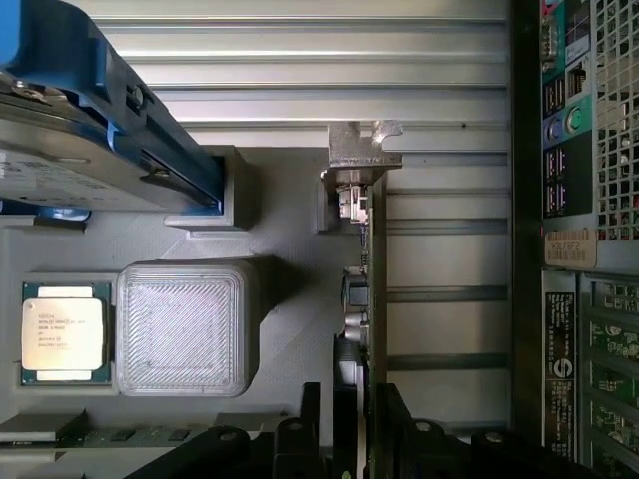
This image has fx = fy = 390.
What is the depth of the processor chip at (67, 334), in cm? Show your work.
True size: about 4.3 cm
Endpoints: (22, 334), (104, 334)
Size in pixels = 104 - 22 = 82 px
Distance from the camera = focal length * true size / size in pixels = 390 * 4.3 / 82 = 20.5 cm
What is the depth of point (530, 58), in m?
0.212
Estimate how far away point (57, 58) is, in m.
0.067
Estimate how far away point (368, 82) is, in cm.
23.0
